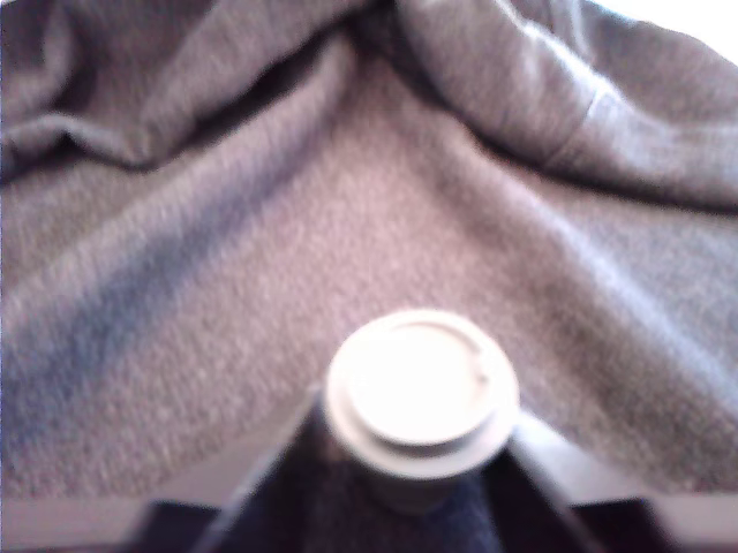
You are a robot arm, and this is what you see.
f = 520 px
The camera sees the spot at pixel <529, 532> at a depth of 9.2 centimetres.
Of the spot at pixel <294, 414> and the spot at pixel <590, 510>, nearest the camera position is the spot at pixel <590, 510>.
The spot at pixel <603, 486> is at a depth of 8.0 centimetres.
The depth of the spot at pixel <278, 516> is 9.7 centimetres.
The spot at pixel <37, 513> appears at a camera distance of 5.7 centimetres.
The depth at the spot at pixel <298, 476> is 10.7 centimetres.
Taking depth into account, the spot at pixel <529, 532> and the spot at pixel <37, 513> are 7.6 centimetres apart.
